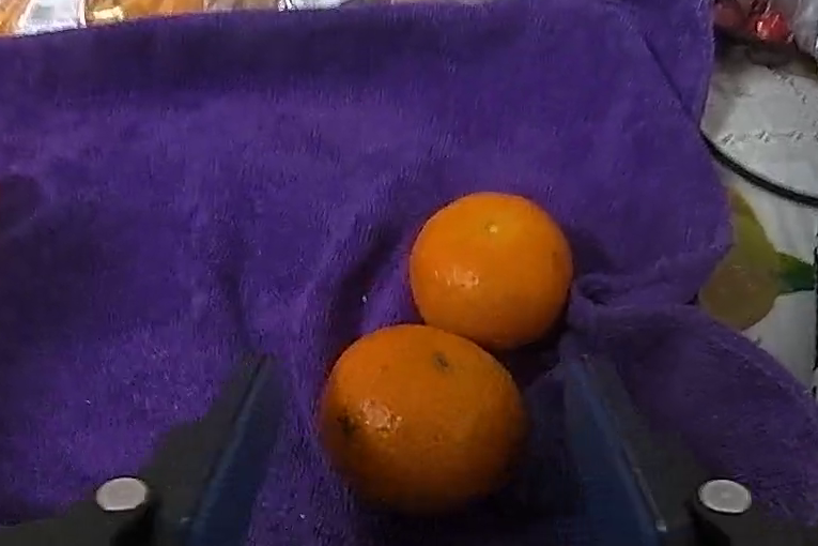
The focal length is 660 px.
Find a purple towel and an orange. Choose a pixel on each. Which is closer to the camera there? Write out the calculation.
Purple towel: pixel (216, 137), depth ≈ 23.9 cm
Orange: pixel (492, 271), depth ≈ 14.9 cm
Comparison: 14.9 < 23.9
Closer to the camera: orange
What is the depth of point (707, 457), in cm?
10.5
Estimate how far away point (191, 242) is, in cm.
20.0
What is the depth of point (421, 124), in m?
0.23
